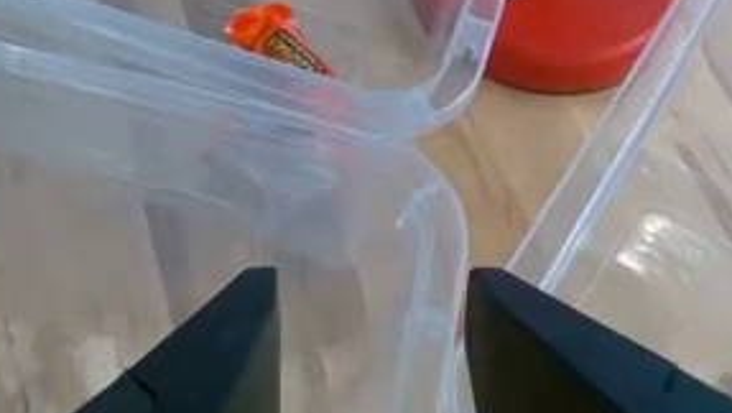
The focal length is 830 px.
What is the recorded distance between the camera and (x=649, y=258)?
404 millimetres

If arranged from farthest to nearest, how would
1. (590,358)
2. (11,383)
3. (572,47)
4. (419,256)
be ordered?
(572,47) > (11,383) > (419,256) > (590,358)

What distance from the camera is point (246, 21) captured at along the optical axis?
41.6cm

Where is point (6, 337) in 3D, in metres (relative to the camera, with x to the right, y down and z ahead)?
(-0.156, 0.057, 0.350)

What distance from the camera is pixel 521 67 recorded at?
0.428 meters

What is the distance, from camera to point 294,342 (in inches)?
14.39

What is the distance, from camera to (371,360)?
36.7 cm

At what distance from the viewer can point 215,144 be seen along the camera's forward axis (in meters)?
0.254

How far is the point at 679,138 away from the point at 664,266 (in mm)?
74

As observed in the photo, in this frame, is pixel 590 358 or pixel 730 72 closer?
pixel 590 358

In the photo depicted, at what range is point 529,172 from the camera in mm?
418

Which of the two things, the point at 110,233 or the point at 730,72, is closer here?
the point at 110,233

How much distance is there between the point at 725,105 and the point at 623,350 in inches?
16.14

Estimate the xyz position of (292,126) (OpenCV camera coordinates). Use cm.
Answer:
(-2.2, -2.4, 24.3)

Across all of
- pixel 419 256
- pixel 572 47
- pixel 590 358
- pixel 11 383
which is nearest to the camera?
pixel 590 358

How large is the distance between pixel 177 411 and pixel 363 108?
0.183 m

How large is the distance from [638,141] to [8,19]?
20.5 centimetres

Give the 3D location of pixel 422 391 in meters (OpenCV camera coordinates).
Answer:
(0.014, 0.047, 0.214)

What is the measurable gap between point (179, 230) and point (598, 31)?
0.772ft

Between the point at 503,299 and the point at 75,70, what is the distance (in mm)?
189

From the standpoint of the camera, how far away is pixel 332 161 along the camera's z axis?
243 mm

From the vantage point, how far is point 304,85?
0.241 meters

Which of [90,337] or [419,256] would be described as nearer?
[419,256]
